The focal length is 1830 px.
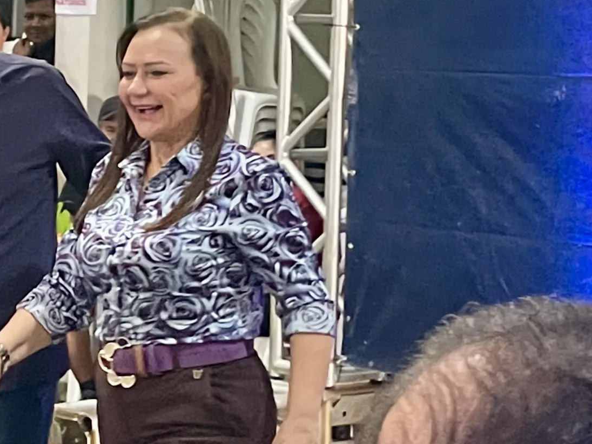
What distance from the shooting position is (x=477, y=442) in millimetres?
1105

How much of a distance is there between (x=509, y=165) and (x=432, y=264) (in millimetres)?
461

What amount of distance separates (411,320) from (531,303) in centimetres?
505

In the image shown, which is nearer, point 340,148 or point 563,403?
point 563,403

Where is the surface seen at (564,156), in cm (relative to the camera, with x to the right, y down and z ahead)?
(83, -20, 580)

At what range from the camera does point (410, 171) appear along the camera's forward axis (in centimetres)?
626

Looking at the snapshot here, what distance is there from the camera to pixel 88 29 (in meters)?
8.82

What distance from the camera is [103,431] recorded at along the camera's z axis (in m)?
3.52

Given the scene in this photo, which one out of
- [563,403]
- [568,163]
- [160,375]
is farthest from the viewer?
[568,163]

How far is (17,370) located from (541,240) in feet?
8.72

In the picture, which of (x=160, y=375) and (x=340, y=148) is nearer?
(x=160, y=375)

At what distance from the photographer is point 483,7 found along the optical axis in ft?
19.8

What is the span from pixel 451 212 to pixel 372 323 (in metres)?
0.55

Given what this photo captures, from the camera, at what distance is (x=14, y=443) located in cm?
358

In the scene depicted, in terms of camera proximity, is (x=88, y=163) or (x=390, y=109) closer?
(x=88, y=163)

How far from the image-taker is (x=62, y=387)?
7440 mm

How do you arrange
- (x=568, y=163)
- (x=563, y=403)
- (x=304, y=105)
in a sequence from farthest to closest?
1. (x=304, y=105)
2. (x=568, y=163)
3. (x=563, y=403)

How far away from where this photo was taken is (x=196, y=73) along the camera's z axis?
11.6ft

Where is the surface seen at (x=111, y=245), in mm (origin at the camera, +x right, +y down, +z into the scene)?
(-351, 45, 3476)

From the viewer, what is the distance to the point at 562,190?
5817 millimetres

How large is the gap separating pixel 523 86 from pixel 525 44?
0.44ft

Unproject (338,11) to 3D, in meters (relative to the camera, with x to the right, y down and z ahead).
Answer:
(0.15, -0.74, 6.49)

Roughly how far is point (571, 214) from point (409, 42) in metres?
0.89
